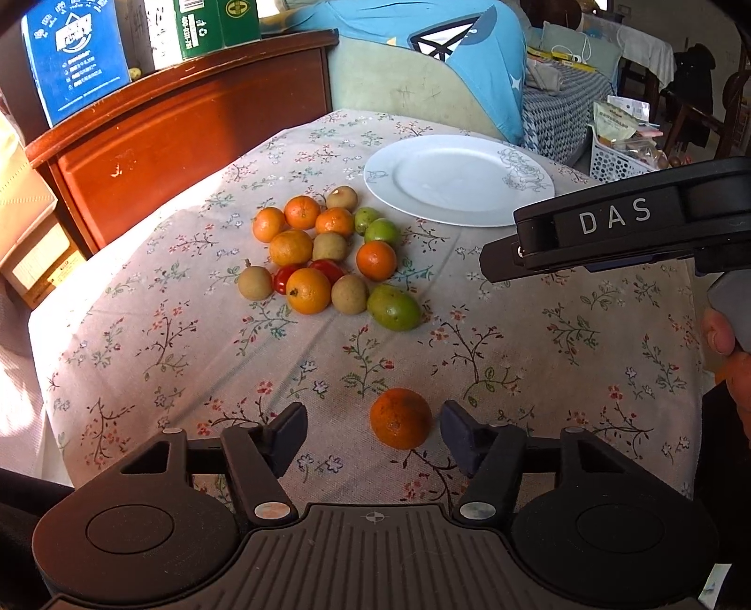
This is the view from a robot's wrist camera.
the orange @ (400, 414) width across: 3.1 centimeters.
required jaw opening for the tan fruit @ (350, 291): 2.4 centimeters.
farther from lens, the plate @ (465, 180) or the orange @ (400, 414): The plate.
